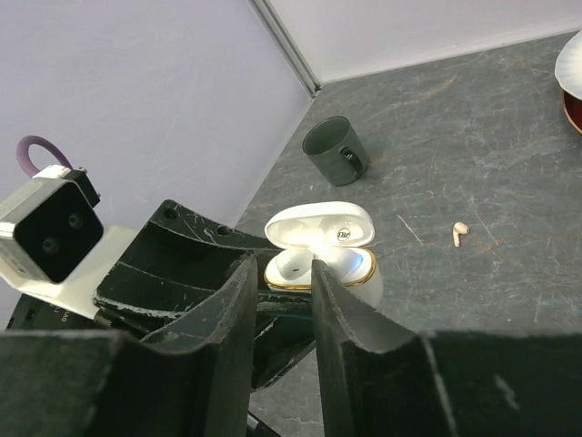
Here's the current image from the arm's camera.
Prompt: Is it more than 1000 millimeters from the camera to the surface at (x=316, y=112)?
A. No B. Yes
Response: A. No

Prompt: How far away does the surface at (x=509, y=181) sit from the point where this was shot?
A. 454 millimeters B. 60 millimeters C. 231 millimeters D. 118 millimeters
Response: A. 454 millimeters

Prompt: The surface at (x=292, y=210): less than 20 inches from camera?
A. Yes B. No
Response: A. Yes

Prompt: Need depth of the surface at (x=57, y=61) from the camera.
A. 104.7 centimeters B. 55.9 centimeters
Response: B. 55.9 centimeters

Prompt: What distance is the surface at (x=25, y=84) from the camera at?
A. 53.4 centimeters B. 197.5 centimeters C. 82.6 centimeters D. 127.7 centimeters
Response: A. 53.4 centimeters

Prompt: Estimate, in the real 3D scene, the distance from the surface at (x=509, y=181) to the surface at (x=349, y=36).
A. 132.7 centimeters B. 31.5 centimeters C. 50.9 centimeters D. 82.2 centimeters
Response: C. 50.9 centimeters

